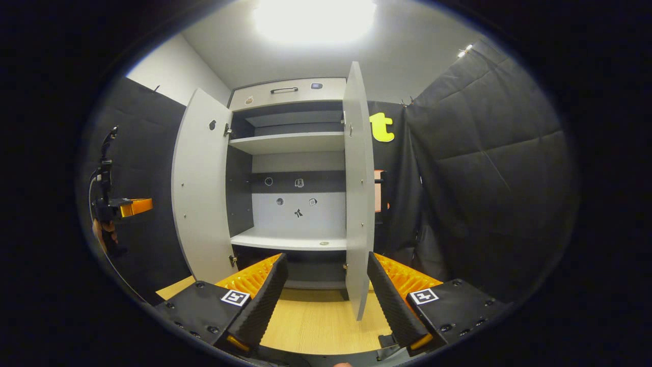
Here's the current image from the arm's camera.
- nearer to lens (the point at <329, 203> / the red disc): no red disc visible
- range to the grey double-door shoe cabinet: 25.0 inches
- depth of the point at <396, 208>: 43.7 inches
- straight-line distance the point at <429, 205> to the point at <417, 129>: 23.8 inches
